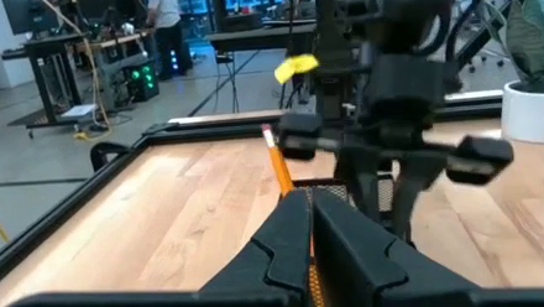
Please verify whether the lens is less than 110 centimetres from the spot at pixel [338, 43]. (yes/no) Yes.
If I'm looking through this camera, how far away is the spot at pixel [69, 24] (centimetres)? 381.5
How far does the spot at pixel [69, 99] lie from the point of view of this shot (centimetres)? 425.0
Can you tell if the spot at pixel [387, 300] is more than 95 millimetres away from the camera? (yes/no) No.
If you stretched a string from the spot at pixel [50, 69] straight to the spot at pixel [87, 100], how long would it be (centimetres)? 49.7
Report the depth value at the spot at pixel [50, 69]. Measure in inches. 160.3
